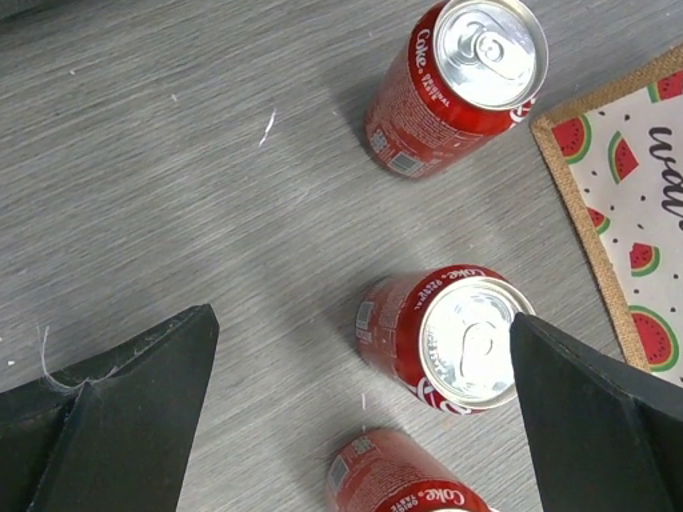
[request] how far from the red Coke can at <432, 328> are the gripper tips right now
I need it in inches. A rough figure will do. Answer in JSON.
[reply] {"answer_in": 3}
